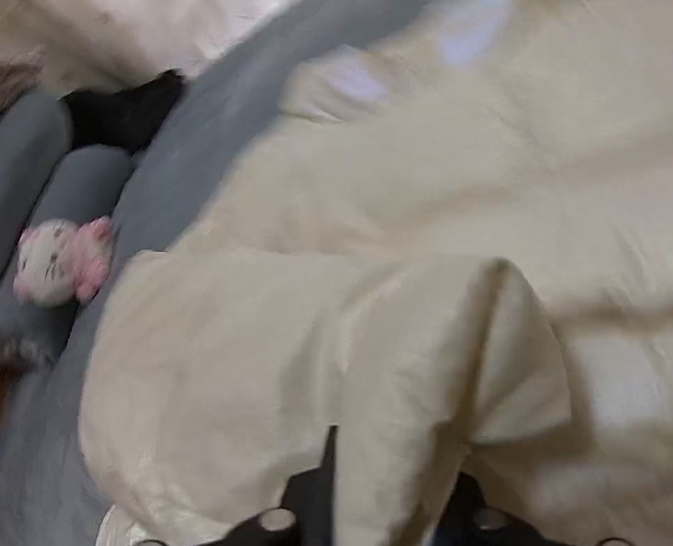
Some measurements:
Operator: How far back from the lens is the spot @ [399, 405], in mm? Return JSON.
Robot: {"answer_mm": 79}
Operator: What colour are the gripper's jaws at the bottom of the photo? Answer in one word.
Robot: Black
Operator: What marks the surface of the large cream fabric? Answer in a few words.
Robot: Creases and wrinkles
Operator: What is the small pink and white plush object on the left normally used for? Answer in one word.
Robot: Play
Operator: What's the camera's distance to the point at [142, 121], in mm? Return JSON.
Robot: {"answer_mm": 1061}
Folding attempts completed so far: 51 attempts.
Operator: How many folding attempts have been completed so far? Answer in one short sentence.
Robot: So far, 51 folding attempts have been completed.
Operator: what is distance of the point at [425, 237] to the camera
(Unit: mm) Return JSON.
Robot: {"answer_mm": 187}
